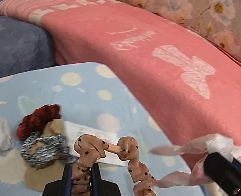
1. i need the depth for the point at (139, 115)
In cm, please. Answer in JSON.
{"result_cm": 38}
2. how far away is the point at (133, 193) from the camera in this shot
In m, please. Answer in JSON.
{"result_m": 0.25}
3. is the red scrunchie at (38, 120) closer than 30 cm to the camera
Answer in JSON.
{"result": true}
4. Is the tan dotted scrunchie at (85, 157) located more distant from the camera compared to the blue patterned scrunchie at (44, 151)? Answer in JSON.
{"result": false}
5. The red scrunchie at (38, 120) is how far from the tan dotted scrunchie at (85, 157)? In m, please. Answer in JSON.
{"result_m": 0.16}
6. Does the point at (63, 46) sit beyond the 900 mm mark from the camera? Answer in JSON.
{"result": false}
